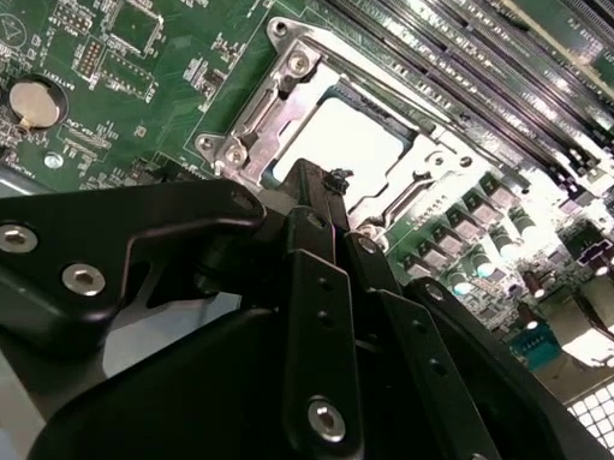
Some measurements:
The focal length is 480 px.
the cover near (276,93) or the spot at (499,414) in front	The spot at (499,414)
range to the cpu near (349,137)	19 cm
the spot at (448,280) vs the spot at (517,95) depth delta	6 cm
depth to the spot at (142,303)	9 cm
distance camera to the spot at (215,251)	10 cm
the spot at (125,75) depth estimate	18 cm
